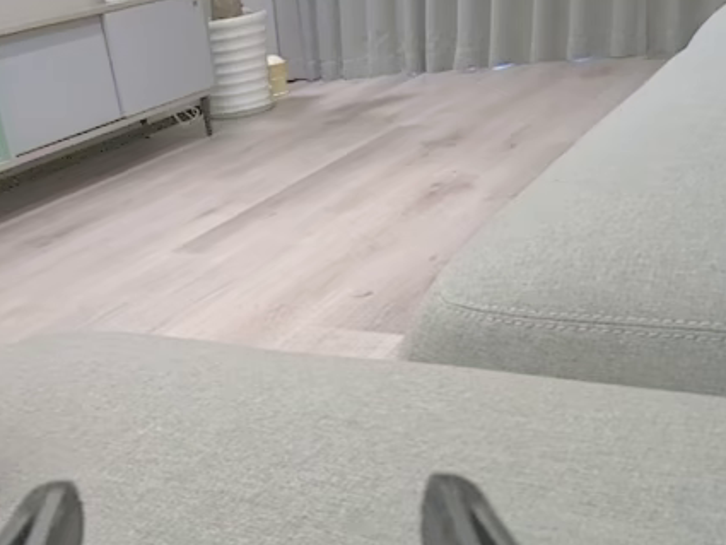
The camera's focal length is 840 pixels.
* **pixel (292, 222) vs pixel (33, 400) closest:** pixel (33, 400)
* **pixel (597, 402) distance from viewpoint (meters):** 0.4
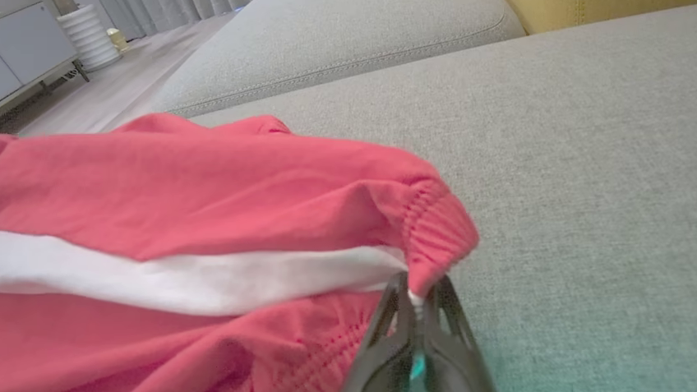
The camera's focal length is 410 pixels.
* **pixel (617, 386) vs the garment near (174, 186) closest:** pixel (617, 386)
